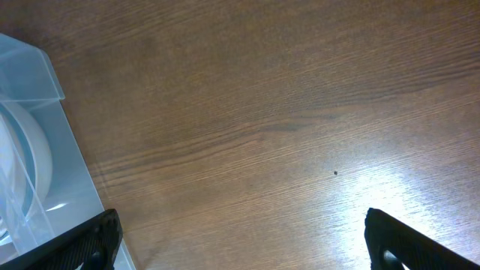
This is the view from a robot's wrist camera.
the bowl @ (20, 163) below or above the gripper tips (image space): above
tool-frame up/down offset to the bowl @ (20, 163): 2 in down
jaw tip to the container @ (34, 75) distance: 14 in
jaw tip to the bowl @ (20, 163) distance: 10 in
